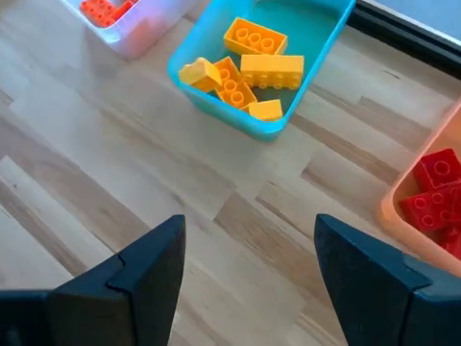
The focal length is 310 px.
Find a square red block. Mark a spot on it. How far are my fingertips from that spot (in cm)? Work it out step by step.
Where the fingertips would meet: pixel (254, 227), depth ≈ 10.9 cm
Square red block: pixel (425, 207), depth ≈ 27.6 cm
Ahead = object depth - fingertip depth = 27.6 - 10.9 = 16.7 cm
Right of the fingertips ≈ 16.9 cm
Down from the fingertips ≈ 1.1 cm
Straight-line distance = √(ahead² + right² + down²) = √(16.7² + 16.9² + 1.1²) = 23.8 cm
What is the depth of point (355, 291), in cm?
7.9
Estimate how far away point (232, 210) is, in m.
0.321
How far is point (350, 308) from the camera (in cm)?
8.2
